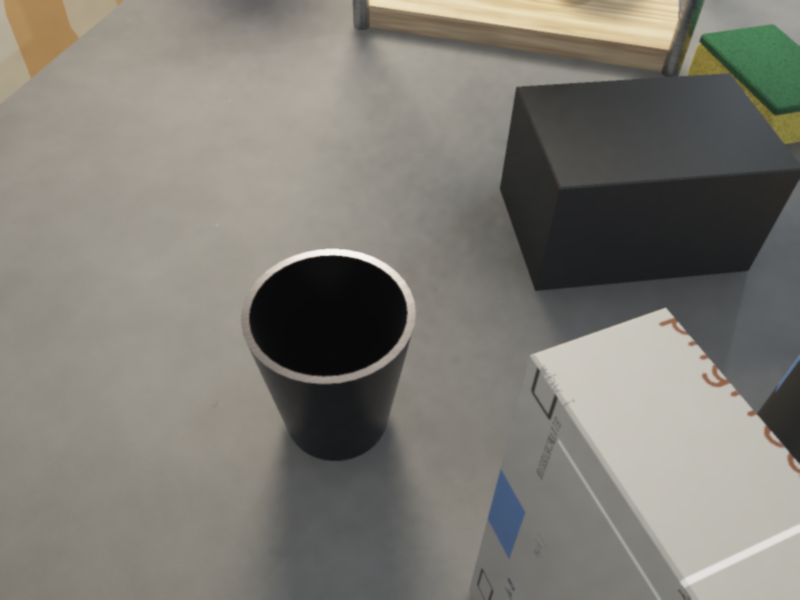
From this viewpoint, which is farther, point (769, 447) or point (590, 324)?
point (590, 324)

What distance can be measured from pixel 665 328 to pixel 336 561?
179mm

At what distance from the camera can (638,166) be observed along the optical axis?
0.35 metres

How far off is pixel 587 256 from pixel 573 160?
0.173 feet

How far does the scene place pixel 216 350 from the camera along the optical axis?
1.193 feet

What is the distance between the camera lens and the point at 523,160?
0.39m

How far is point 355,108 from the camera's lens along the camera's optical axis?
0.50 m

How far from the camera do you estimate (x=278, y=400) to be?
292 mm

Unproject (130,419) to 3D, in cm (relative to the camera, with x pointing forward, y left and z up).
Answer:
(33.7, 12.3, -5.5)

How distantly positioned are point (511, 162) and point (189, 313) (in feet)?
0.64

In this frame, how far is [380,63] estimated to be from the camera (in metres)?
0.54

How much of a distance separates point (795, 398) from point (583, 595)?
11.5cm

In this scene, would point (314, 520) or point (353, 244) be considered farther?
point (353, 244)

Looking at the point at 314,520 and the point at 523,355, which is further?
the point at 523,355

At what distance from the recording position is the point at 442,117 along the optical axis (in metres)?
0.49

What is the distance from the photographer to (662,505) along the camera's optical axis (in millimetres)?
147

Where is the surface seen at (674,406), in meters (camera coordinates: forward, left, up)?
(0.162, -0.060, -0.023)
